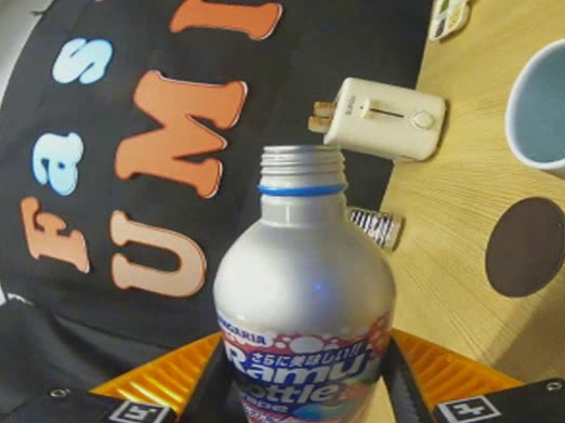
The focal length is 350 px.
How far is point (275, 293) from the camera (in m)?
0.099
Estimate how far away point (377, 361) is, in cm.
11.6
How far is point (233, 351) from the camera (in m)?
0.111
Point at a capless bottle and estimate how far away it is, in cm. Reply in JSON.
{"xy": [303, 294], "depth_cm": 9.8}
